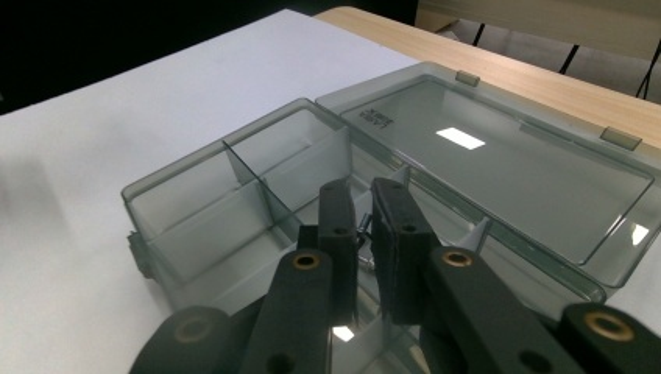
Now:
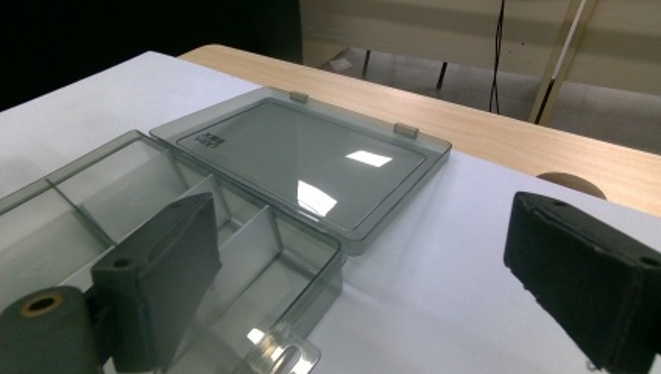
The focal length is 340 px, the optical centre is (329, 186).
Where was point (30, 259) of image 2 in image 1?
[214, 226]
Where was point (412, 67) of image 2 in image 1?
[530, 48]
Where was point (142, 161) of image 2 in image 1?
[305, 132]
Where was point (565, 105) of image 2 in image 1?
out of view
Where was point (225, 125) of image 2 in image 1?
[385, 101]
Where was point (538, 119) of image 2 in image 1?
out of view
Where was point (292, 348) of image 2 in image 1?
out of view
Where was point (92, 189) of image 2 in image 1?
[258, 156]
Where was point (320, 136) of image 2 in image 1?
[499, 129]
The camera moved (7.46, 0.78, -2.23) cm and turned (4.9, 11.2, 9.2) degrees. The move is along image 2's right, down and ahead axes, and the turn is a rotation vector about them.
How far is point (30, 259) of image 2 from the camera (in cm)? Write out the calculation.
In image 1: (214, 226)
Lens distortion: small
Corrected for the turn = (214, 226) rotated by (-4.9, -11.2, -9.2) degrees = (143, 287)
Shift in x = 143 - 30 = 113 px
Pixels from centre = 143 - 329 = -186 px
Depth = (focal length * move right - pixels from centre * move ahead) / shift = (340 * 7.46 - (-186) * (-2.23)) / 113 = (2536.4 - 414.78) / 113 = 2121.62 / 113 = 18.8 cm
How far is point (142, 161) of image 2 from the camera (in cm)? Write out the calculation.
In image 1: (305, 132)
Lens distortion: small
Corrected for the turn = (305, 132) rotated by (-4.9, -11.2, -9.2) degrees = (231, 170)
Shift in x = 231 - 142 = 89 px
Pixels from centre = 231 - 329 = -98 px
Depth = (focal length * move right - pixels from centre * move ahead) / shift = (340 * 7.46 - (-98) * (-2.23)) / 89 = (2536.4 - 218.54) / 89 = 2317.86 / 89 = 26.0 cm
